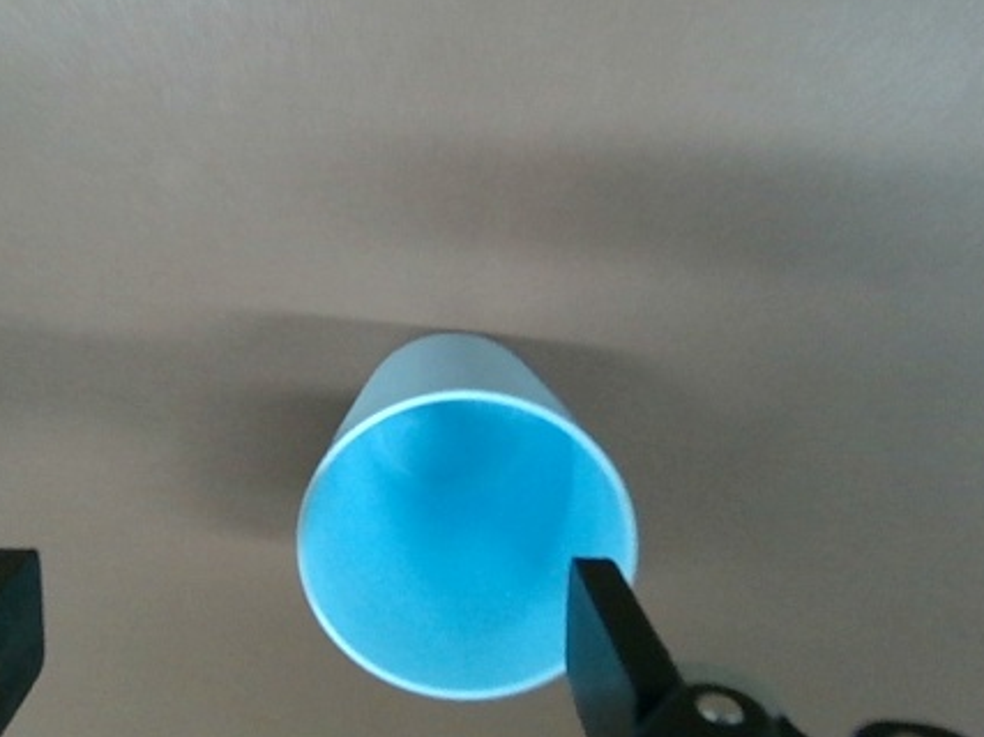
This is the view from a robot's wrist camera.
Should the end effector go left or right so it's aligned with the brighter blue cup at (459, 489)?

right

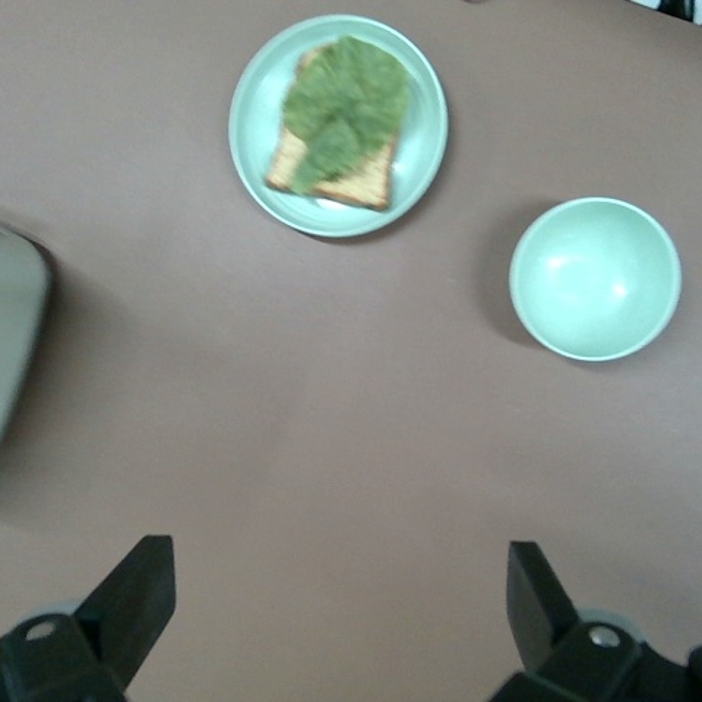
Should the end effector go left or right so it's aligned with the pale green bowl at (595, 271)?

right

